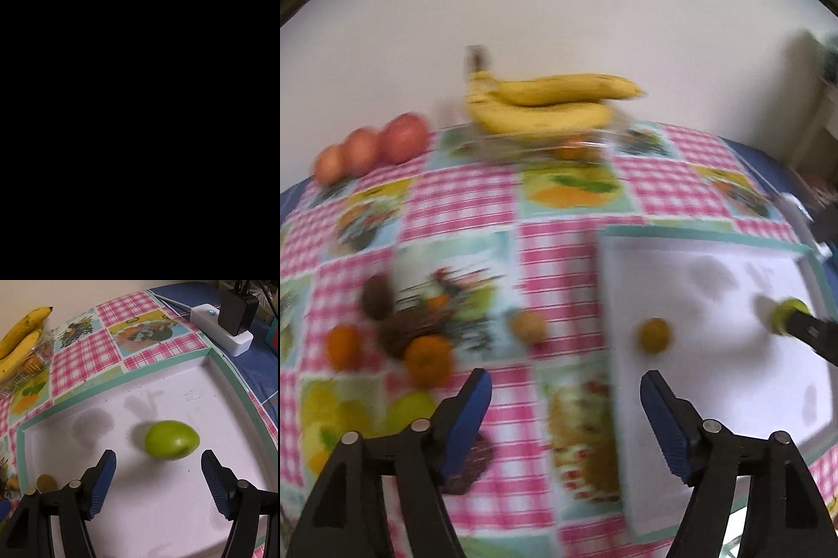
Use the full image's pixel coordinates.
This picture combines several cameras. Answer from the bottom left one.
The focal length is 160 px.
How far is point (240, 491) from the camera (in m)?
0.067
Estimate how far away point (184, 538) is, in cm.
12.6
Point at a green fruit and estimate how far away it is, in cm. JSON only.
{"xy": [172, 443], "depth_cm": 13.6}
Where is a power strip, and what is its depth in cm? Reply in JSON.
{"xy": [222, 332], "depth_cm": 20.9}
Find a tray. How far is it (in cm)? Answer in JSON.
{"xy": [116, 383], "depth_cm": 18.3}
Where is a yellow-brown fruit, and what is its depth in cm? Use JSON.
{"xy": [46, 482], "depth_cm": 14.0}
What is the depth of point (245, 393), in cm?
15.7
